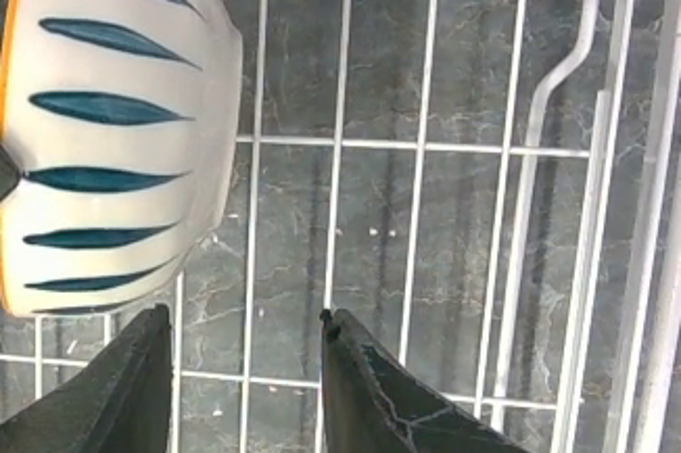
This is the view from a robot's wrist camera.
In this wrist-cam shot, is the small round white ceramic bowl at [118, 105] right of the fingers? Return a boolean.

false

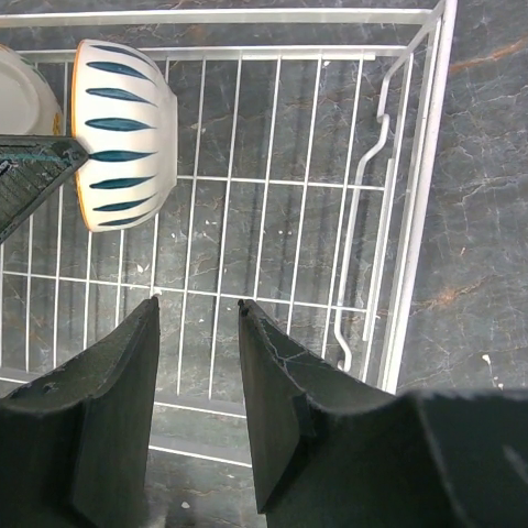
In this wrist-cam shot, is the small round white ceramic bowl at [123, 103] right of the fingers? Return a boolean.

false

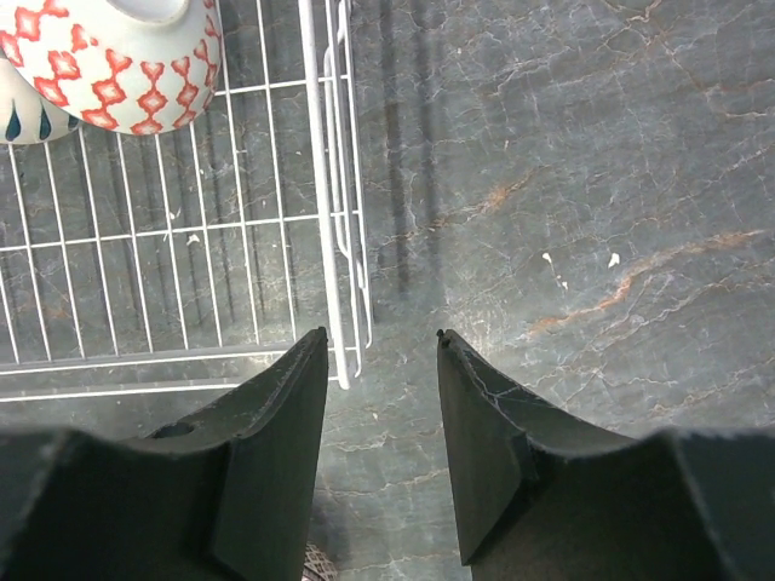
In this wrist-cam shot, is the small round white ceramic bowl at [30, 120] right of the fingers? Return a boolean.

false

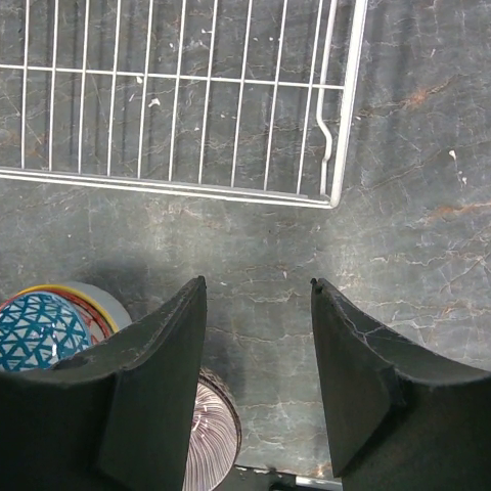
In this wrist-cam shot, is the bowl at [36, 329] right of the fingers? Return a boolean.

false

